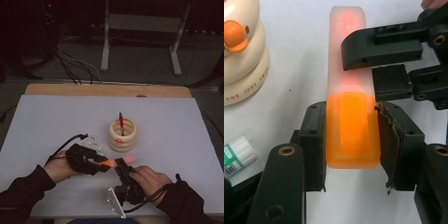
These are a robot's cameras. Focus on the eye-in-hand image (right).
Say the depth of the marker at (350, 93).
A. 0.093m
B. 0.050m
A
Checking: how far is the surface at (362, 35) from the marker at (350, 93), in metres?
0.027m.
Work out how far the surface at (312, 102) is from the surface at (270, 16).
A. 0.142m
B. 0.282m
A
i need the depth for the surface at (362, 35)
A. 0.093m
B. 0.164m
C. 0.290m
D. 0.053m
A
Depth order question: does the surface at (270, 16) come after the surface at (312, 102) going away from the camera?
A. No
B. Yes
B
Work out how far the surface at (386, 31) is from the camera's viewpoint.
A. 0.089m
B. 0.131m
A
